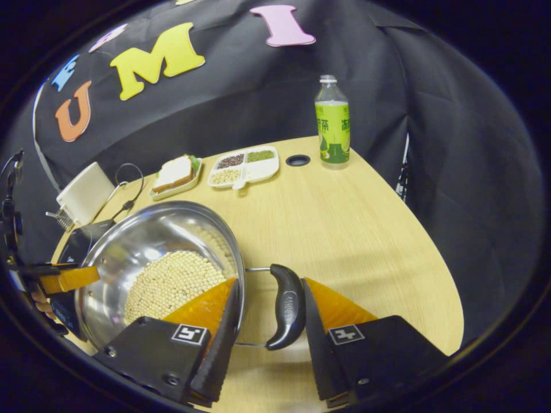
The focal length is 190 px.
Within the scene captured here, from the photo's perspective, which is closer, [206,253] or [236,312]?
[236,312]

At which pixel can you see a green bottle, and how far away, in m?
(332,124), 0.278 m

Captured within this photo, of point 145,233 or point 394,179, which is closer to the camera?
point 145,233

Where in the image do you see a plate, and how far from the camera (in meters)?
(163,194), 0.384 meters

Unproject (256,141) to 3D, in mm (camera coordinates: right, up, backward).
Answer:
(-66, 269, -633)

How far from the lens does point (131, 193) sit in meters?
0.46

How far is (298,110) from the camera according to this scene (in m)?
0.57

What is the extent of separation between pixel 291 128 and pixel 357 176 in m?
0.40

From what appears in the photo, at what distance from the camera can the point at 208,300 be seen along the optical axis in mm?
100

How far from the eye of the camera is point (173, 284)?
19.4cm

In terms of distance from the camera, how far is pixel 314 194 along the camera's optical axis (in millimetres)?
303

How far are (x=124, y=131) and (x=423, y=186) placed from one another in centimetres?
119.6

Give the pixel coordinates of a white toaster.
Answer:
(86, 191)

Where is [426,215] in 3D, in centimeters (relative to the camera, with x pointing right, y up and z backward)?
(60.5, -3.4, -55.5)

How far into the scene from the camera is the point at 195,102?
0.49 metres

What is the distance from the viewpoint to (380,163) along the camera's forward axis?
70.4 cm

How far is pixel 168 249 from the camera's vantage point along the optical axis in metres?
0.23

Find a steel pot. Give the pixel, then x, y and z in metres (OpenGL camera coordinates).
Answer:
(140, 241), at (-0.207, -0.059, -0.224)

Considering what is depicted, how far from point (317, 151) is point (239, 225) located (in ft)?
0.93

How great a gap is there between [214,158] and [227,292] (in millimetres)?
476

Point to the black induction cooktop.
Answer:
[74, 244]

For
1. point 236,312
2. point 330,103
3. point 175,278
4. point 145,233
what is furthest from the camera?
point 330,103
